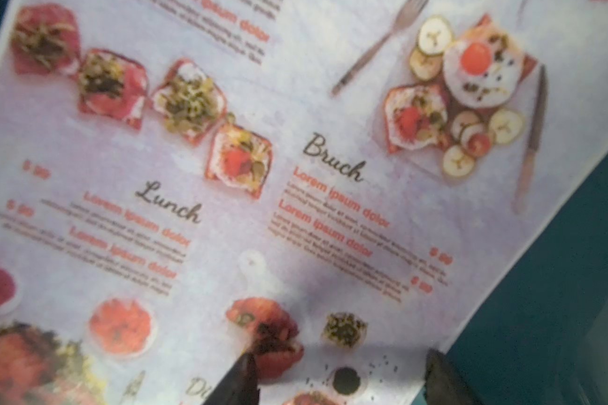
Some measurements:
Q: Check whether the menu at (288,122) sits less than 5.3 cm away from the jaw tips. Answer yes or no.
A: No.
